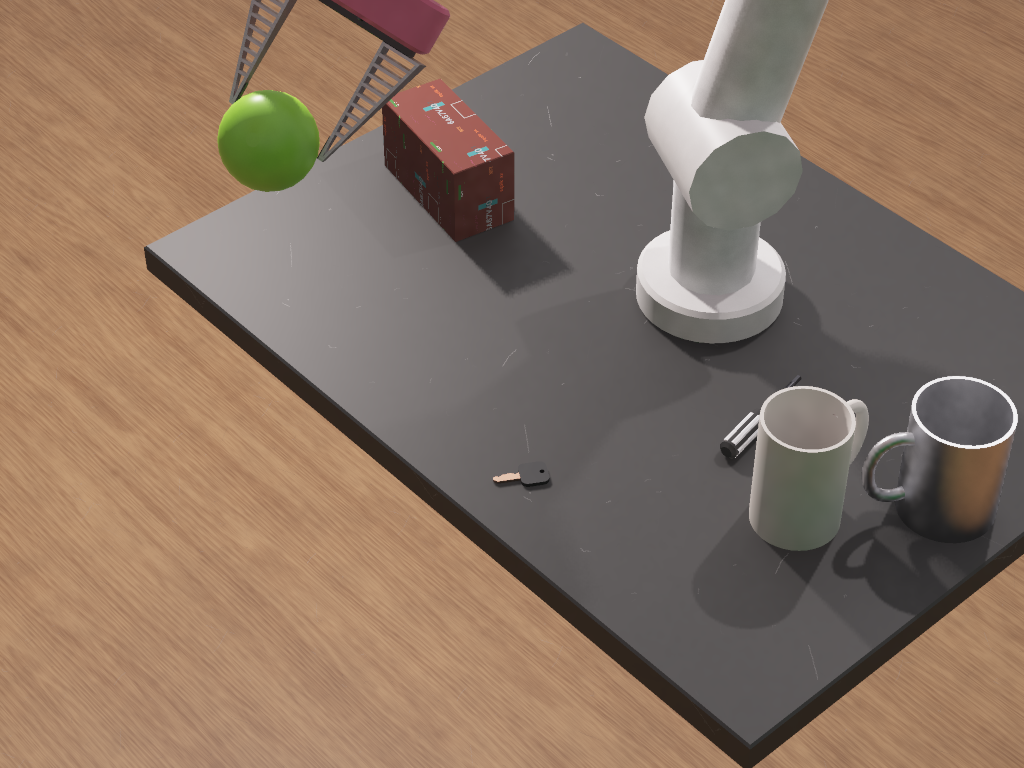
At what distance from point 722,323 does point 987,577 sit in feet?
1.031

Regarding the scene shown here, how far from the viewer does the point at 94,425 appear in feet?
10.025

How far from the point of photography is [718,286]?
71.43 inches

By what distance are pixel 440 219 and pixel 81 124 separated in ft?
5.889

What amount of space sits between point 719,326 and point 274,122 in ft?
1.459

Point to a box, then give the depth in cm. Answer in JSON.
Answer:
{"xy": [448, 160], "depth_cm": 188.7}

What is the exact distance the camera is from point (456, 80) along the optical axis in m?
3.678

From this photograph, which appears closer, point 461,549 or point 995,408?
point 995,408

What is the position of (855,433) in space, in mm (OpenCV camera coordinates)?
(269, 39, 1675)

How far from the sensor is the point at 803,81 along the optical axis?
367.8cm

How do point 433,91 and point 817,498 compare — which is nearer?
point 817,498

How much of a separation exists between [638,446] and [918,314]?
11.77 inches

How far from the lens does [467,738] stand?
265.1cm

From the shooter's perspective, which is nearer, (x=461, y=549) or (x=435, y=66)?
(x=461, y=549)

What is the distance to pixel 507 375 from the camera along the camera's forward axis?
179.9 cm

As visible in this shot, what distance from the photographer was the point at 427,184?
1.934 metres

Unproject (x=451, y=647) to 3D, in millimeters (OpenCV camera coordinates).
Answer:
(-78, 340, 2758)

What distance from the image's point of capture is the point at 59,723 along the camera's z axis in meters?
2.667
